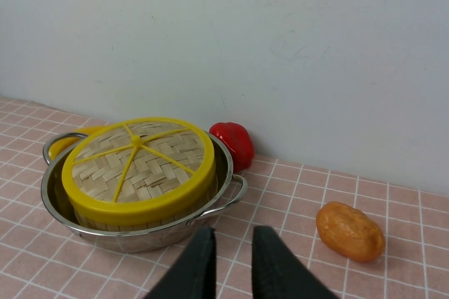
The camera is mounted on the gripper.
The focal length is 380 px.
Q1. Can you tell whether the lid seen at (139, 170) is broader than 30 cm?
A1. no

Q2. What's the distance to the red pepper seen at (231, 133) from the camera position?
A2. 67 cm

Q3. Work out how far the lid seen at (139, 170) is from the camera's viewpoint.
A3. 53 cm

